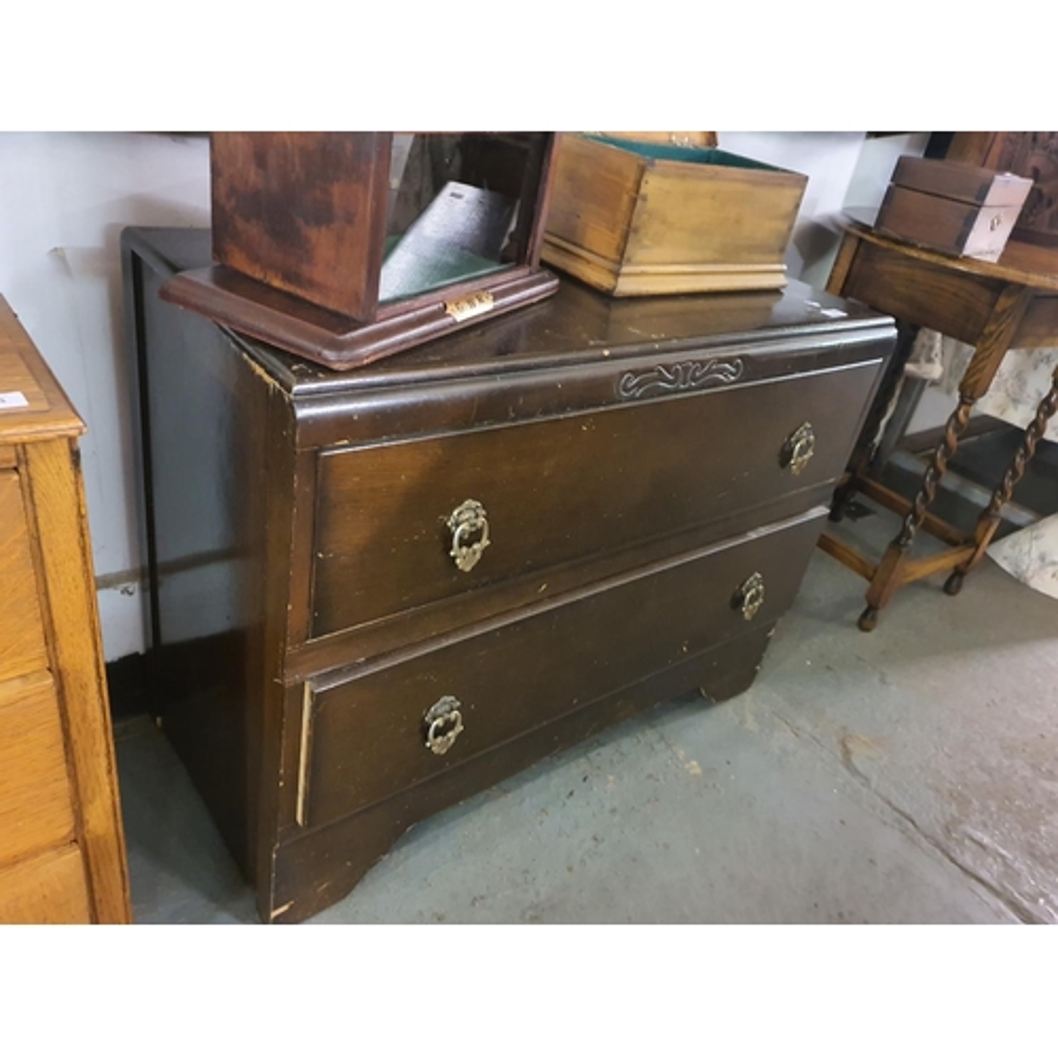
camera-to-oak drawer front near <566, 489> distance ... 1.5m
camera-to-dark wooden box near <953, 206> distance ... 2.2m
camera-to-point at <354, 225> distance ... 1.3m
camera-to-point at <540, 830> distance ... 2.0m
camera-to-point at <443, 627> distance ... 1.5m
